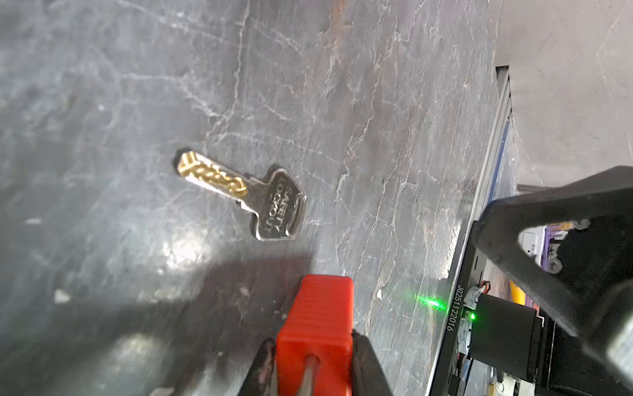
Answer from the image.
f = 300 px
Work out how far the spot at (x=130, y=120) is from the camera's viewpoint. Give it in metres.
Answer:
0.070m.
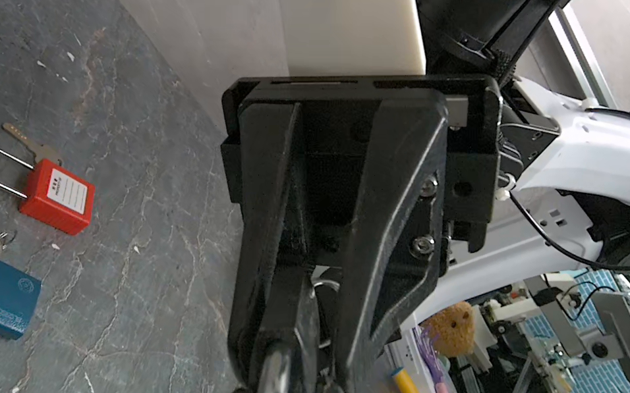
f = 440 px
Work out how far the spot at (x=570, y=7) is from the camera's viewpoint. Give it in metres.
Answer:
0.605m.
